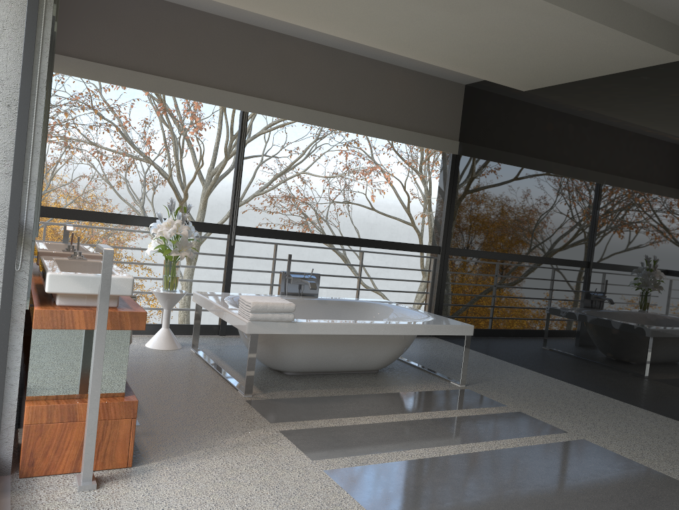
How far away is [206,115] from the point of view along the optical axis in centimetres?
719

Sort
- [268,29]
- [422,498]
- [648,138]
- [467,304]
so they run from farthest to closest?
[467,304], [268,29], [648,138], [422,498]

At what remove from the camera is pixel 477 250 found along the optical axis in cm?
651

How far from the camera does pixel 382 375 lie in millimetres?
4861

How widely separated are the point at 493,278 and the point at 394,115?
2.07 meters

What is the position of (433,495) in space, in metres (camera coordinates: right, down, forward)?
(0.44, 1.13, 2.71)

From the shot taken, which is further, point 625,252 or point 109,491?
point 625,252

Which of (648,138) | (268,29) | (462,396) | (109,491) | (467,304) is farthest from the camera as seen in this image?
(467,304)

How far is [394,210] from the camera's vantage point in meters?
8.55

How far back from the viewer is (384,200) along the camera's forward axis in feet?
27.7

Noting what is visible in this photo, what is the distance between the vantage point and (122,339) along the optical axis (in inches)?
104

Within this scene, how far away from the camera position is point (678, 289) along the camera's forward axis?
453cm

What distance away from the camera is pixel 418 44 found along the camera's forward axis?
498 cm

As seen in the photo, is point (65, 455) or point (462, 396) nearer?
point (65, 455)

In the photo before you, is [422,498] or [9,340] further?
[422,498]

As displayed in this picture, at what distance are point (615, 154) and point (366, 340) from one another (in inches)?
107

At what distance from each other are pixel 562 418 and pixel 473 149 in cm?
343

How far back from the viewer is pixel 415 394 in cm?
440

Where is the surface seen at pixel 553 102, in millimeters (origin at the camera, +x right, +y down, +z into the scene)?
(2088, -1428, 5740)

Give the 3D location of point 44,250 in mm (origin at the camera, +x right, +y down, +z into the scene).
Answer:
(-1701, 9, 3394)

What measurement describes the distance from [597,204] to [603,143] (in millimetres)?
538

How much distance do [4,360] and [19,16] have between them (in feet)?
5.42

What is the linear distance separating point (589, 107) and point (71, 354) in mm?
4787
